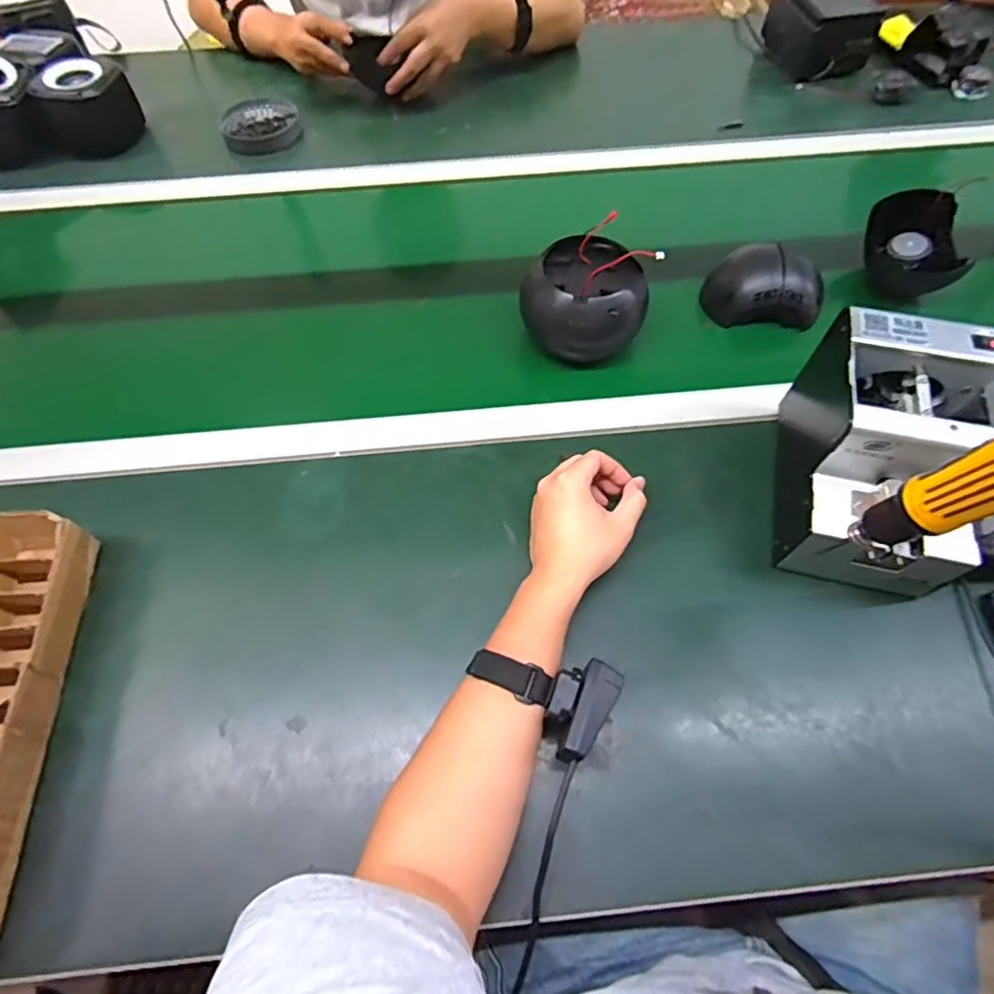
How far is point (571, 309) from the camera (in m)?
0.59
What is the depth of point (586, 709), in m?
0.41
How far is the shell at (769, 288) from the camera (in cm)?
66.4
